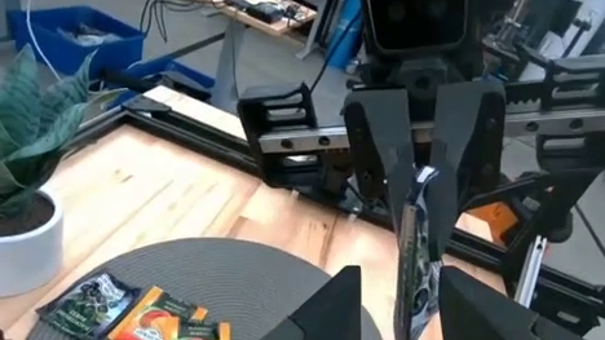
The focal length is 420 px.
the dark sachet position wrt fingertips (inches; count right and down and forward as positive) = -11, 7, 10
